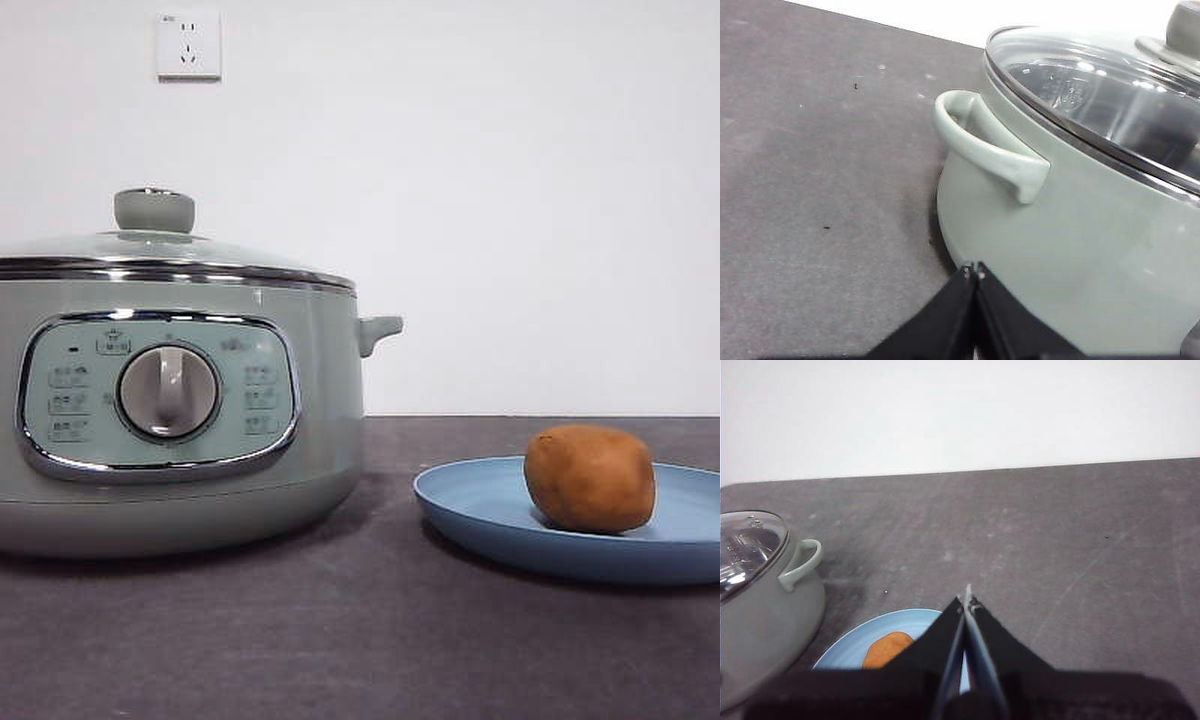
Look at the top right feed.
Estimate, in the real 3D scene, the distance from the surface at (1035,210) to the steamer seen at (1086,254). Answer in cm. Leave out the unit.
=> 3.4
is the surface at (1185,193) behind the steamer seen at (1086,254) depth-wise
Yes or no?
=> No
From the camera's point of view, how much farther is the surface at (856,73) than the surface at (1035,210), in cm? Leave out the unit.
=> 30.5
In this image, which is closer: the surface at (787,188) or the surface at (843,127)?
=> surface at (787,188)
